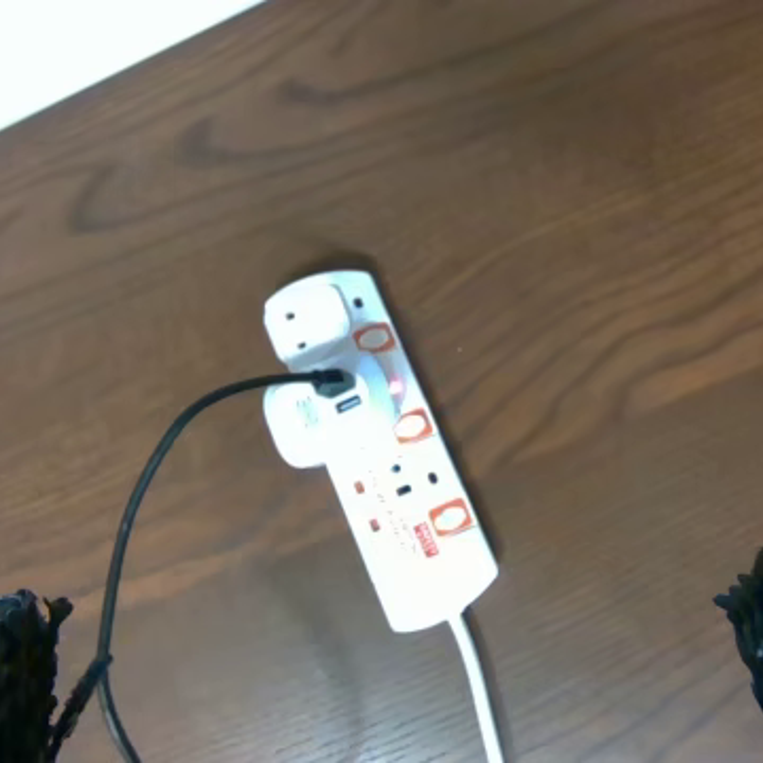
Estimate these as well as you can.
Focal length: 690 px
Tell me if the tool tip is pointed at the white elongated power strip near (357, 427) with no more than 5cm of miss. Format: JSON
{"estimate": false}

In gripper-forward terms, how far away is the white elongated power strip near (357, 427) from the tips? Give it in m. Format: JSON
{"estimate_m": 0.244}

